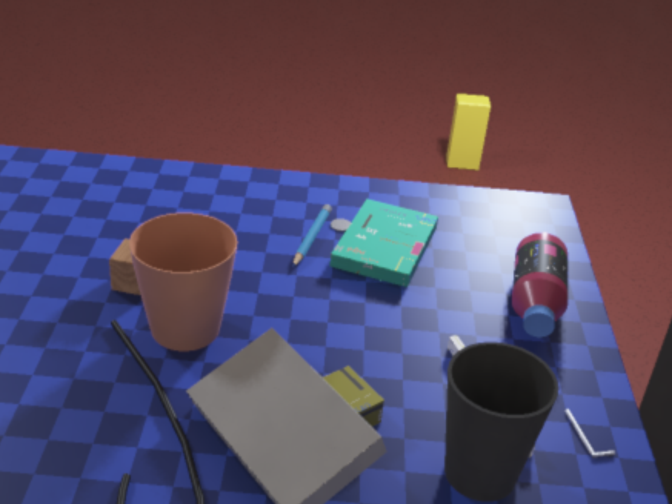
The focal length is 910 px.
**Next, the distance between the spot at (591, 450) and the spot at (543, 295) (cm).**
17.0 centimeters.

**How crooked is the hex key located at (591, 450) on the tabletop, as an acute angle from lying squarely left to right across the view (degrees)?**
77°.

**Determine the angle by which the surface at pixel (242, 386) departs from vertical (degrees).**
69°.

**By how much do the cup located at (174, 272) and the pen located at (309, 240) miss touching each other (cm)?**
11.2 centimeters.

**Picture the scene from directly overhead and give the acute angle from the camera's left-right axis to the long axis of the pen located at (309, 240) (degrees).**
74°.

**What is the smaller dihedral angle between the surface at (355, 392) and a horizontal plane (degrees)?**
0°.

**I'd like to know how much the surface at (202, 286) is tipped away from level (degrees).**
82°.

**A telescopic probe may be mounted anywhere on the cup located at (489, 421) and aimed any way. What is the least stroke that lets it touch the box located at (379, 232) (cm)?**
22.6 centimeters.

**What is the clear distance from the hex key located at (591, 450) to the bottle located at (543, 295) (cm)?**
8.9 centimeters.

